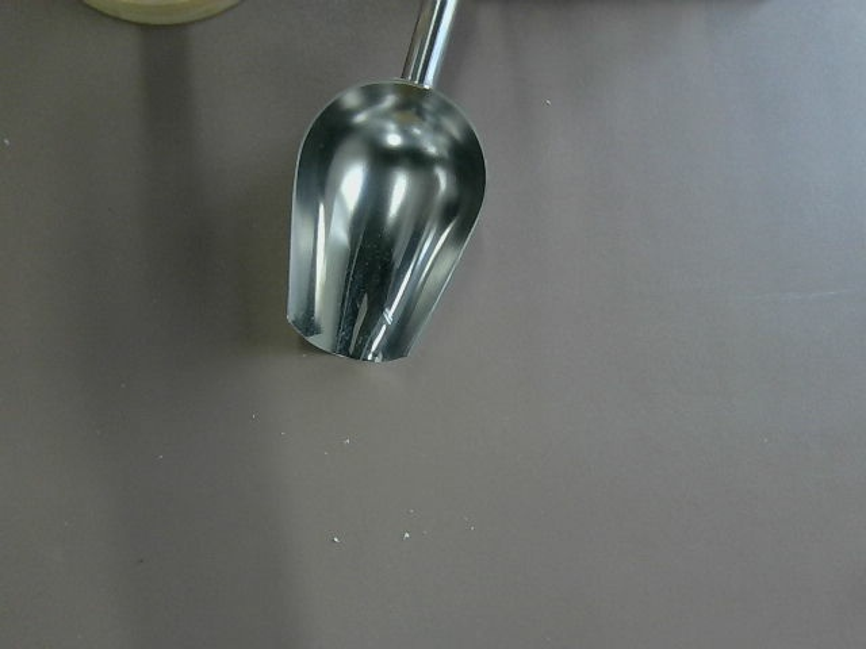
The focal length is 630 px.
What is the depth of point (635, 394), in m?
0.37
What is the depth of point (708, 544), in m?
0.37
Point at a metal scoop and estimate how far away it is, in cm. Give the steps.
Location: (389, 179)
Edges: (297, 169), (483, 187)
Apparent span = √((483 - 297)² + (187 - 169)²) = 187 px
Real span ≈ 9.5 cm
Depth = focal length × real span / apparent span = 630 × 9.5 / 187 = 32.0 cm
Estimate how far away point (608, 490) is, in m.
0.36
